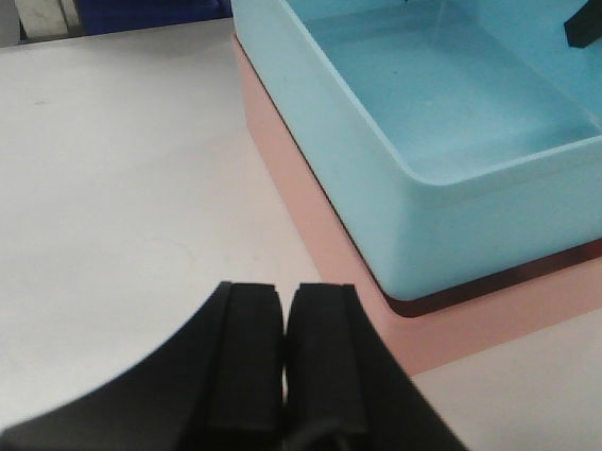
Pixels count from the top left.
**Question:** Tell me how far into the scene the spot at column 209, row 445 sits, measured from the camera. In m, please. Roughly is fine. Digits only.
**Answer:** 0.07

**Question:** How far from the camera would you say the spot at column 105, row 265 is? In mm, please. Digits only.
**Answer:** 381

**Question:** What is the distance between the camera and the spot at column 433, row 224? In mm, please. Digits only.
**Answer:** 219

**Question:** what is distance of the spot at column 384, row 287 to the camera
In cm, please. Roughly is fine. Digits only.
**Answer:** 26

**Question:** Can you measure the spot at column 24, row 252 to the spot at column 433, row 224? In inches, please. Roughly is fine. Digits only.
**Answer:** 12

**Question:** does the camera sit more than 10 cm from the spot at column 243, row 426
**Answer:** no

